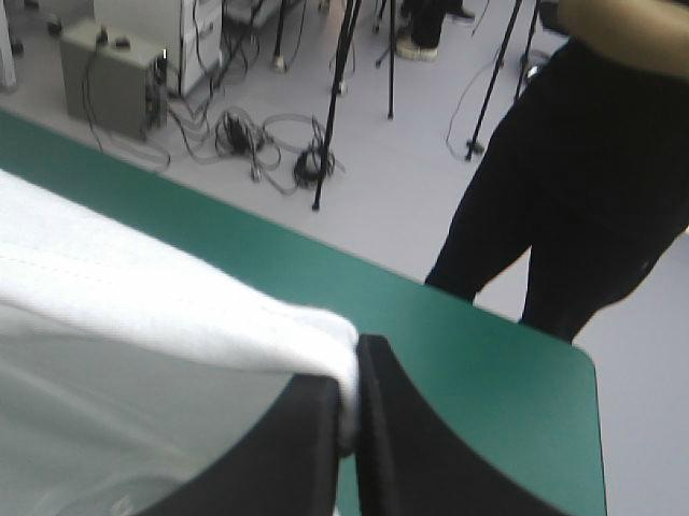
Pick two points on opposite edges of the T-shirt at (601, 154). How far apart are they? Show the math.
True size ≈ 26.6 cm
Endpoints: (579, 211), (635, 70)
Apparent size = √((635 − 579)² + (211 − 70)²) = 152 px
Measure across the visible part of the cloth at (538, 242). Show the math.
True size ≈ 39.9 cm
Endpoints: (460, 203), (633, 290)
Apparent size = √((633 − 460)² + (290 − 203)²) = 194 px
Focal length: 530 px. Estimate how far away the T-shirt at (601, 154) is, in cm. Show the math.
Distance from the camera = focal length × true size / apparent size = 530 × 26.6 / 152 = 92.8 cm
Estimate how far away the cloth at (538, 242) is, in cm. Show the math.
Distance from the camera = focal length × true size / apparent size = 530 × 39.9 / 194 = 109.0 cm
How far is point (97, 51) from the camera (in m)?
2.031
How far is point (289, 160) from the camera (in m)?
2.432
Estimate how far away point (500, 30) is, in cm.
376.1
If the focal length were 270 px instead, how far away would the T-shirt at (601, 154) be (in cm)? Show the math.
Distance from the camera = focal length × true size / apparent size = 270 × 26.6 / 152 = 47.2 cm
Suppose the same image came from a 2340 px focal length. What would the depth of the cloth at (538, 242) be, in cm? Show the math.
Distance from the camera = focal length × true size / apparent size = 2340 × 39.9 / 194 = 481.3 cm
